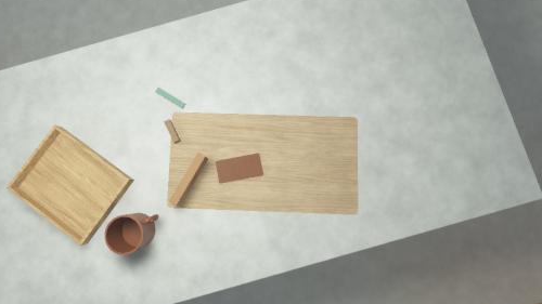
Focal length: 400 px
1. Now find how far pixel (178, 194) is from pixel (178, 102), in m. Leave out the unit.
0.261
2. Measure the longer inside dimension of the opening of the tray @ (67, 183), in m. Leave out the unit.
0.240
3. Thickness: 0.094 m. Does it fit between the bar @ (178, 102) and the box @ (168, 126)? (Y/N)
N
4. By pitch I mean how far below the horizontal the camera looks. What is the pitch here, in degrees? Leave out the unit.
83
